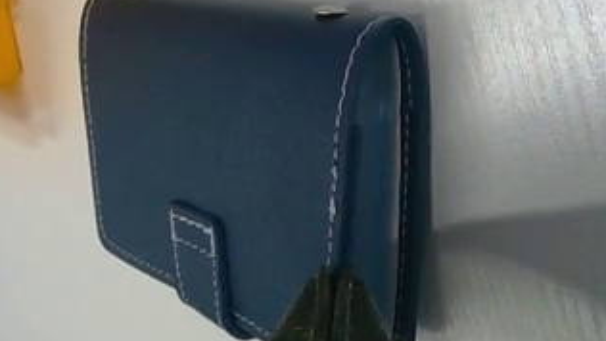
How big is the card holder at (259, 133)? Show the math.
True size ≈ 7.7 cm
Edges: (235, 333), (266, 5)
Size in the image = √((266 − 235)² + (333 − 5)²) = 329 px
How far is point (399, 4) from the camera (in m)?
0.148
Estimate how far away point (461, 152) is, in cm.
14.9
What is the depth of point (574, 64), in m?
0.126
